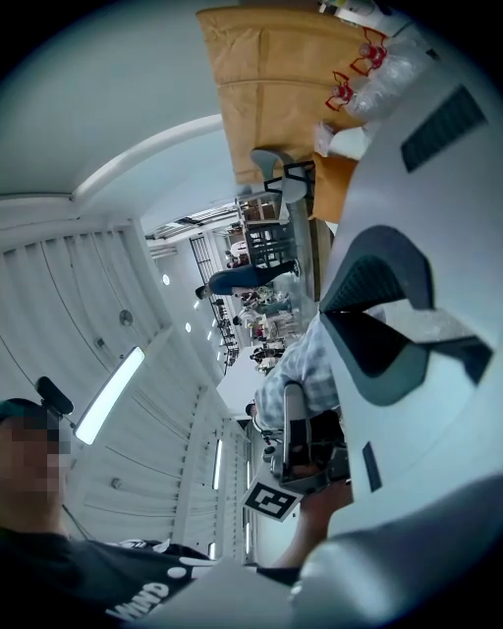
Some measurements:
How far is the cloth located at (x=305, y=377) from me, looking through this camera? 0.19 meters.
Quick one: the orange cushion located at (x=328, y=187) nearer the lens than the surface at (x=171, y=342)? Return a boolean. True
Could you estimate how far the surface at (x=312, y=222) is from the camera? 1.70 meters.
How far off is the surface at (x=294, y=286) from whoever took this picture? 2.91 meters.
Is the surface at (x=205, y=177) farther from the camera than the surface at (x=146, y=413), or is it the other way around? The surface at (x=146, y=413).
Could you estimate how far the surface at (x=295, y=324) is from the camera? 3.50 meters.
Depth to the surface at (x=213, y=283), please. 2.15 meters.
